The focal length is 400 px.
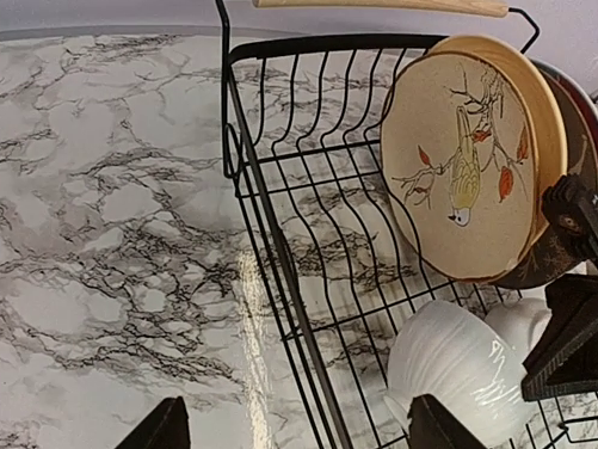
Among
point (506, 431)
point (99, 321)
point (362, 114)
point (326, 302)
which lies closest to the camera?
point (506, 431)

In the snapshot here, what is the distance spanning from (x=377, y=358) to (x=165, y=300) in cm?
19.9

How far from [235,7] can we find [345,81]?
182mm

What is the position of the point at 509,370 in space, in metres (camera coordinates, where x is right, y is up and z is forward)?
(0.123, -0.086, 0.204)

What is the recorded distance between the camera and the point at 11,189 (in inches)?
13.29

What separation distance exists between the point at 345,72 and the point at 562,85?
29.6 centimetres

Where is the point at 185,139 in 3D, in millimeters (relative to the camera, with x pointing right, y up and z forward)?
(-119, 89, 404)

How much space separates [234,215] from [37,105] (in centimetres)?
26.8

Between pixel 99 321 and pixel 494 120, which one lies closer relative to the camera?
pixel 494 120

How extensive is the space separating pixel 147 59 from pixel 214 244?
253 mm

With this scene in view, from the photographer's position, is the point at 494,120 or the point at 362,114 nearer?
the point at 494,120

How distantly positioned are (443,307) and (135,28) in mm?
483

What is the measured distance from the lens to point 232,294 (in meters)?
0.351

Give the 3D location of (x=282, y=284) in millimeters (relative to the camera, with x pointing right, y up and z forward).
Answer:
(-15, -55, 363)

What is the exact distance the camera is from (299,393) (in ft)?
1.077

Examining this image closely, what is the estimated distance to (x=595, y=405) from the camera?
1.248ft

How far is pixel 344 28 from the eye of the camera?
1.704 ft

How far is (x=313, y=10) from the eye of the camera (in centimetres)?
48.6

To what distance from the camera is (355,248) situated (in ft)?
1.298

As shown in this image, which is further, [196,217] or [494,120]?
[196,217]

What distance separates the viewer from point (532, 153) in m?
0.244

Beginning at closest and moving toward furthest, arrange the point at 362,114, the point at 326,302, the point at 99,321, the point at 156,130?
1. the point at 99,321
2. the point at 326,302
3. the point at 156,130
4. the point at 362,114

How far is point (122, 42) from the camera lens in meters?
0.441
